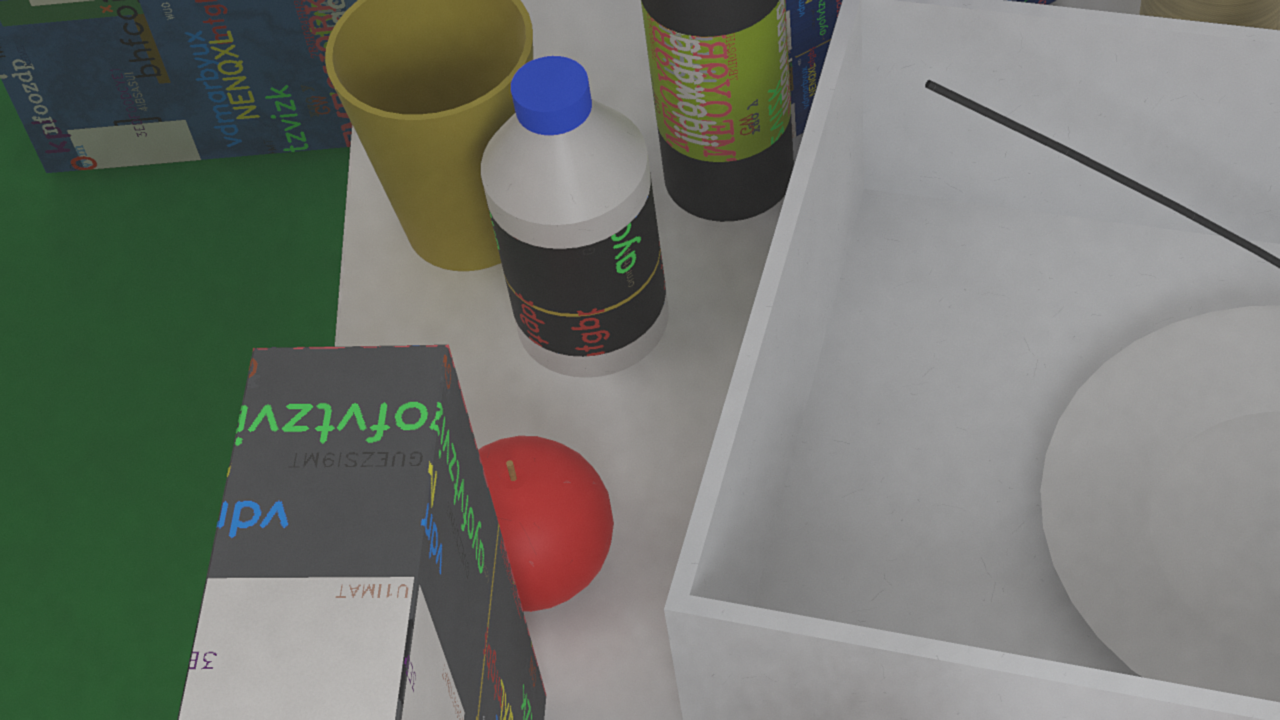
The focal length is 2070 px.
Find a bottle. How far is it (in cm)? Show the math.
Location: (575, 225)
Opposite edges: (494, 233), (653, 198)
Apparent size = √((653 - 494)² + (233 - 198)²) = 163 px
Real size ≈ 6.6 cm
Depth = focal length · real size / apparent size = 2070 · 6.6 / 163 = 83.8 cm
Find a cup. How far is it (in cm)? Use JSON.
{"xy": [428, 78], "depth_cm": 92.0}
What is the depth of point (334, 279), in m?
2.081
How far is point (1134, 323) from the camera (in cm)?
87.2
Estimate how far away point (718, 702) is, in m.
0.719
